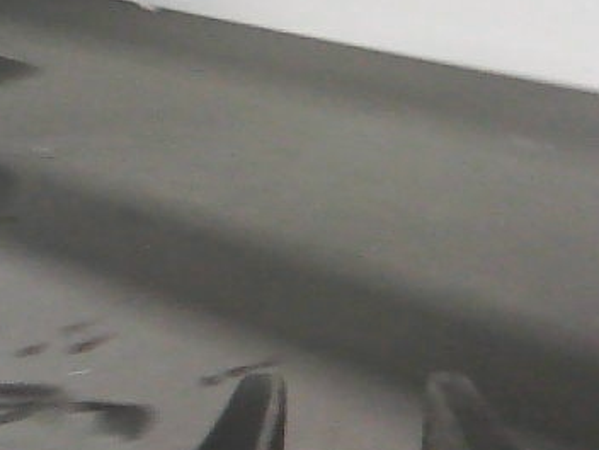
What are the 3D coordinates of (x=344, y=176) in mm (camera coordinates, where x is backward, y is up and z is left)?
(-605, 35, -34)

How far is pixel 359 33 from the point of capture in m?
0.883

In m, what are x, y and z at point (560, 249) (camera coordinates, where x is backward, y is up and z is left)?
(-0.511, -0.015, -0.162)

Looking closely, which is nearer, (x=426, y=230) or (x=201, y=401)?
(x=201, y=401)

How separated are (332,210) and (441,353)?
0.539 ft

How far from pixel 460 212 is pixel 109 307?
9.29 inches

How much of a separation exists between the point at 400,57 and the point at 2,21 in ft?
1.452

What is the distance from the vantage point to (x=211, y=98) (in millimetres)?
749

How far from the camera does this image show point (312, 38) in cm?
91.4

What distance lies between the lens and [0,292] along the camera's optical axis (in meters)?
0.473

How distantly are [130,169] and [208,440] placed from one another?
1.746 ft

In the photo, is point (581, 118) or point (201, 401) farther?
point (581, 118)

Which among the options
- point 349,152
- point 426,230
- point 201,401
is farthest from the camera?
point 349,152

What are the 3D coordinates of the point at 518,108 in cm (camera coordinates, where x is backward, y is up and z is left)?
(-72.6, 10.3, -19.2)

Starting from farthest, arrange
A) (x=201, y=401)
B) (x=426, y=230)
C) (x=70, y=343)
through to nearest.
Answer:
(x=426, y=230) > (x=70, y=343) > (x=201, y=401)

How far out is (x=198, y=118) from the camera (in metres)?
0.704

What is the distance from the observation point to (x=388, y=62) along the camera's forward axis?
839 millimetres

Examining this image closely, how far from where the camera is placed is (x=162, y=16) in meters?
0.983

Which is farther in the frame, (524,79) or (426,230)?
(524,79)

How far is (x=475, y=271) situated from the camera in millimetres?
488

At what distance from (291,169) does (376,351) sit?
224 mm

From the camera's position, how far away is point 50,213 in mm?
553

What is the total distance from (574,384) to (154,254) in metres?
0.251
